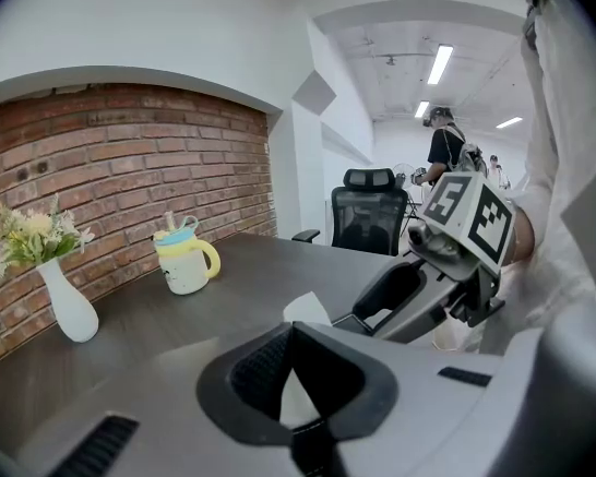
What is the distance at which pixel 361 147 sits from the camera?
2.76 metres

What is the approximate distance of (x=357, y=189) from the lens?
1134 millimetres

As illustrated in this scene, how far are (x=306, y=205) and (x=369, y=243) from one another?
1.696ft

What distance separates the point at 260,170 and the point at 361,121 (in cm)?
297.0

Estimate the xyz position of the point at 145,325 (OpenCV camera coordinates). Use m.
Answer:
(-0.339, 0.195, 0.255)

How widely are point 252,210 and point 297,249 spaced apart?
18.18 inches

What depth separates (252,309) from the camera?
33.2cm

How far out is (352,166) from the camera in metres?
2.99

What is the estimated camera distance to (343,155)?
2.45 metres

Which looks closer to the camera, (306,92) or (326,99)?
(306,92)

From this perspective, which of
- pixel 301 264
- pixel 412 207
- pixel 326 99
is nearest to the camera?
pixel 301 264

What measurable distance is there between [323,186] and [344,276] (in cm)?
100.1

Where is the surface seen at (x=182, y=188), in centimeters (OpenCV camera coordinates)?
(-45.8, -20.6, 56.1)

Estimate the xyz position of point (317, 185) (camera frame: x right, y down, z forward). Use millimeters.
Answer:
(142, -395, 1187)

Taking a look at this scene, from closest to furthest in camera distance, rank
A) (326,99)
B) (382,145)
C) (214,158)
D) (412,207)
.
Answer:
1. (214,158)
2. (326,99)
3. (412,207)
4. (382,145)

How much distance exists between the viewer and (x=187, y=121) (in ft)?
1.69

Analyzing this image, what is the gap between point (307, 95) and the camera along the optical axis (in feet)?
2.75

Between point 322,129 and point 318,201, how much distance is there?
797 mm

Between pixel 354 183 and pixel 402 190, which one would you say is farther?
pixel 354 183

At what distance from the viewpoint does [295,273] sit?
462 millimetres

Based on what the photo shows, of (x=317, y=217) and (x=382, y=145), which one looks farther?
(x=382, y=145)

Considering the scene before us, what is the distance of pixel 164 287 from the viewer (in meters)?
0.39

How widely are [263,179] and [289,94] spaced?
539mm
